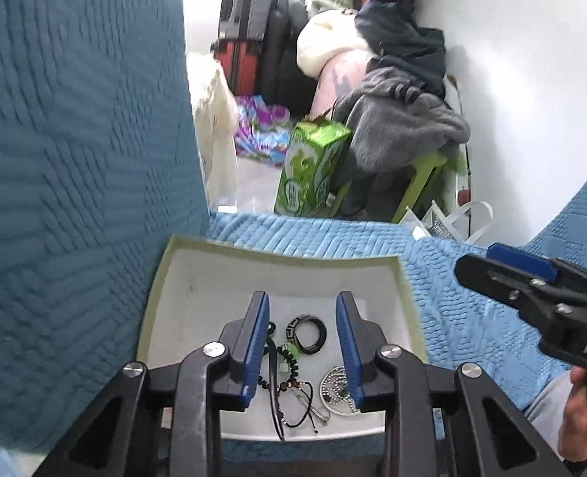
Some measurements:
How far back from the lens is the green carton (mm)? 772
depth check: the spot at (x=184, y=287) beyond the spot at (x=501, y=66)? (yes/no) no
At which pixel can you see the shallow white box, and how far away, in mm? (x=199, y=288), 328 mm
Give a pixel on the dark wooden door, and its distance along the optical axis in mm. no dark wooden door in view
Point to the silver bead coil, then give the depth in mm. (x=337, y=390), 278 mm
